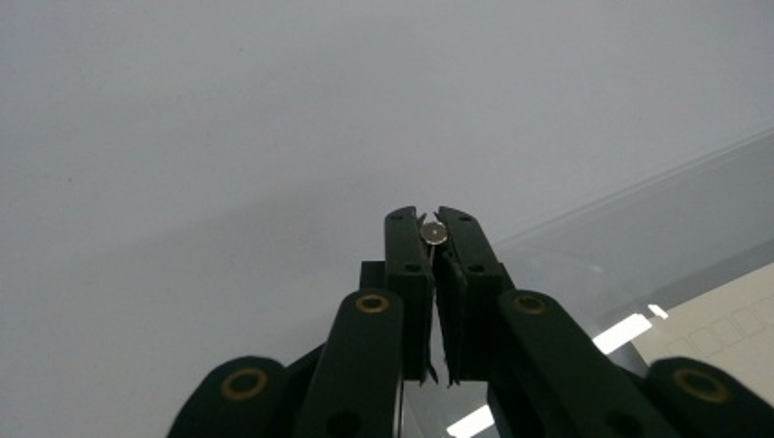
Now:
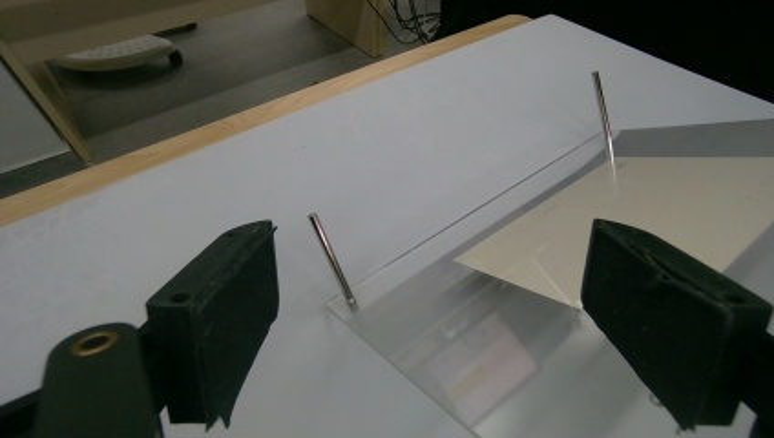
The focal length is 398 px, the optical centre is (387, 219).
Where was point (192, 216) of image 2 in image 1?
[159, 63]
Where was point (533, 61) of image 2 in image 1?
out of view
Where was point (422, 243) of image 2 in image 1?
[558, 215]
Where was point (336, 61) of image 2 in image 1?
out of view
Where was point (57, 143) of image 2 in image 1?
out of view
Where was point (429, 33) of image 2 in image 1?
out of view
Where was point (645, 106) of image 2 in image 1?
out of view
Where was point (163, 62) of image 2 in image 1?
out of view
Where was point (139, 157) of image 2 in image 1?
out of view
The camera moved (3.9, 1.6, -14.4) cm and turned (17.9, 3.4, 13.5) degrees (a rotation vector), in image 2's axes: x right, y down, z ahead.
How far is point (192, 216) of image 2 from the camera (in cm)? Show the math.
Same point in image 1: (159, 63)
Lens distortion: small
Corrected for the turn = (159, 63) rotated by (-17.9, -3.4, -13.5) degrees = (123, 249)
Parallax in x = 123 - 192 = -69 px
Pixels from centre = 123 - 387 = -264 px
Depth = (focal length * move right - pixels from centre * move ahead) / parallax = (398 * 3.9 - (-264) * (-14.4)) / (-69) = (1552.2 - 3801.6) / (-69) = -2249.4 / (-69) = 32.6 cm
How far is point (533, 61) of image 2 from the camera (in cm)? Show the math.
Same point in image 1: out of view, so can't triangulate
Estimated depth ~ 50.1 cm
